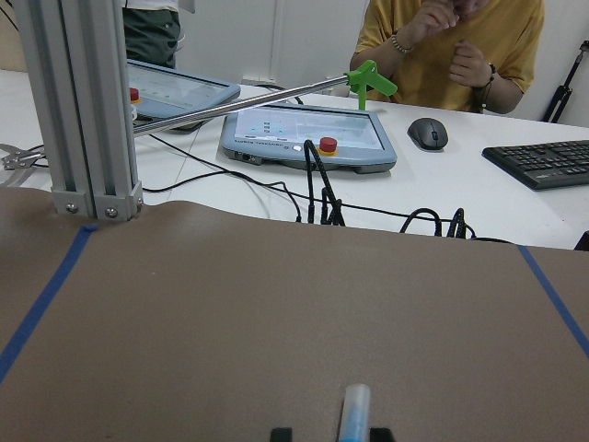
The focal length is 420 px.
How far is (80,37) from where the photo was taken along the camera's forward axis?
0.29m

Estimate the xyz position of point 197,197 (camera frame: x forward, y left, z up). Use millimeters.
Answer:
(611, 140, 32)

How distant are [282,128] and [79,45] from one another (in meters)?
0.50

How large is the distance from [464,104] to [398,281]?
0.97 meters

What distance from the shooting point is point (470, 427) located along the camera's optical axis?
25.7 cm

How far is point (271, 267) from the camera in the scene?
352 millimetres

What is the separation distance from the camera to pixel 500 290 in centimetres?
36.5

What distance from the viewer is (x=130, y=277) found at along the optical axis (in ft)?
1.05

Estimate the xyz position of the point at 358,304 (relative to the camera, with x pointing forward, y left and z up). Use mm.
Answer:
(330, -50, -66)

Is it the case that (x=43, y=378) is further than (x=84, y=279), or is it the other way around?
(x=84, y=279)

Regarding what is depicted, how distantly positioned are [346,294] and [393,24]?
96.9cm

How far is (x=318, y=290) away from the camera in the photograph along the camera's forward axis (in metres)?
0.34

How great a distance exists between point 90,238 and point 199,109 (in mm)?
494

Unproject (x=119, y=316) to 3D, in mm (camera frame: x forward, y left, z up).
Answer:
(291, 120, -66)

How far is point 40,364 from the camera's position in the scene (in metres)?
0.25

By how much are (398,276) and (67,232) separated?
280 mm

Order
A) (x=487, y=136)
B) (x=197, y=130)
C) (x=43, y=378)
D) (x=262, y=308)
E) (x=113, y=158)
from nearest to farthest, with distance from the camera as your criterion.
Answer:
(x=43, y=378) → (x=262, y=308) → (x=113, y=158) → (x=197, y=130) → (x=487, y=136)

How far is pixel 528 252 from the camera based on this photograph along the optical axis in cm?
41.7

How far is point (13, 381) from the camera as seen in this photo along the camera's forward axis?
0.24m

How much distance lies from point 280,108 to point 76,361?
26.92 inches

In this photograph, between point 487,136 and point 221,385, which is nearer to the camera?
point 221,385

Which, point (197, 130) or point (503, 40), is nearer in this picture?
point (197, 130)

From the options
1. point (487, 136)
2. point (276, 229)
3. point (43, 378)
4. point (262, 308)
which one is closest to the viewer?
point (43, 378)
